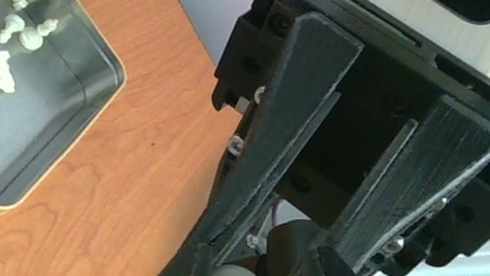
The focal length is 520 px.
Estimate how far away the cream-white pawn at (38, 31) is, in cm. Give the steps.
Physical size ≈ 3.2 cm
Opposite edges: (24, 46), (52, 18)
Size in the image = √((52 - 24)² + (46 - 18)²) = 40 px
Depth = focal length · physical size / size in the image = 520 · 3.2 / 40 = 41.6 cm
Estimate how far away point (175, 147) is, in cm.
55.8
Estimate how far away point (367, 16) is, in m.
0.15
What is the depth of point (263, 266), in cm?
42.6
